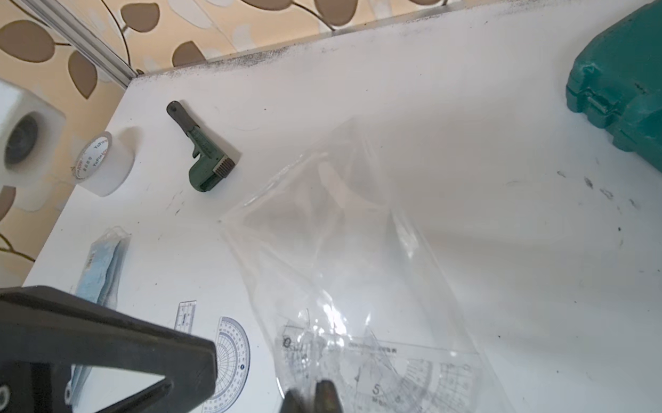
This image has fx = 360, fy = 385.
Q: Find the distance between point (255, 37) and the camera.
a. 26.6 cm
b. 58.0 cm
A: b.
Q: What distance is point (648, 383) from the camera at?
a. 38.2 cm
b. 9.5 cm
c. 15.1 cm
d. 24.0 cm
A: d.
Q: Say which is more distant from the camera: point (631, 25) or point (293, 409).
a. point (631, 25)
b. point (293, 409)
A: a.
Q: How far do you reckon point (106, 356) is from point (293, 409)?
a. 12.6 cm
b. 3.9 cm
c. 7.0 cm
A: c.
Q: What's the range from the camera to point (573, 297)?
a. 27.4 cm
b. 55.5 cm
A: a.
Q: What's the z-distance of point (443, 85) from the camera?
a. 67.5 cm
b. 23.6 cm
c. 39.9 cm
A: c.
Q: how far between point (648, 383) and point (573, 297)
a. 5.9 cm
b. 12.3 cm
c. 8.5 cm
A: a.
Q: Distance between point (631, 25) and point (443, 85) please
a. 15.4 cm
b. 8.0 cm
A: a.
